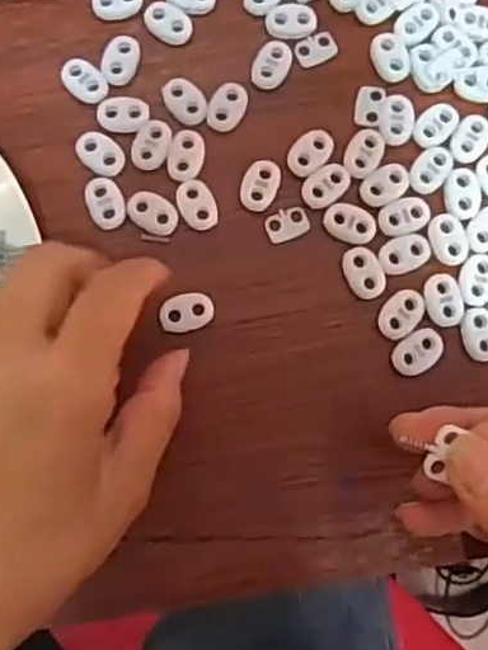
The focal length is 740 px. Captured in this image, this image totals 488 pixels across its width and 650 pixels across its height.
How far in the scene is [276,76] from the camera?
0.325 m

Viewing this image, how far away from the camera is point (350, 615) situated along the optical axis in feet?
1.359

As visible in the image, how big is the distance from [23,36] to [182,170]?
9.6 cm

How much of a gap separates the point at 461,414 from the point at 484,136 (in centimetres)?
13.7

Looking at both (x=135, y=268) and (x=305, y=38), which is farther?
(x=305, y=38)

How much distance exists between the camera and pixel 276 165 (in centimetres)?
32.1

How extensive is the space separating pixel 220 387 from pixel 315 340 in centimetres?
4.5

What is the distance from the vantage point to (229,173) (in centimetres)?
32.0

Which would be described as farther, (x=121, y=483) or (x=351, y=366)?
(x=351, y=366)

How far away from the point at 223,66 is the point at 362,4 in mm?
70

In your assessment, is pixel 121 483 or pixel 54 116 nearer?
pixel 121 483

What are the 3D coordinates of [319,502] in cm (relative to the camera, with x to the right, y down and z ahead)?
(3.1, 7.3, 31.3)

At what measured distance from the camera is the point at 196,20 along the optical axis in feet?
1.068

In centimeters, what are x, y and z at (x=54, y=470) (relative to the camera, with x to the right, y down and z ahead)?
(-5.4, 4.1, 21.1)

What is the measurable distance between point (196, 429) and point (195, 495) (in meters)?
0.027

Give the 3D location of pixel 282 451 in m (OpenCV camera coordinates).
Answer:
(0.016, 0.052, 0.315)

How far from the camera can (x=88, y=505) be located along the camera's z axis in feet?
0.743

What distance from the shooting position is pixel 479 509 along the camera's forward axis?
23.3 cm

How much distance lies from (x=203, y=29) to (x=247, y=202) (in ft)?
0.270

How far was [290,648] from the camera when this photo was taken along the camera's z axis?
0.402m

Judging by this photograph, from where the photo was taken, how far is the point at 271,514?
0.311m
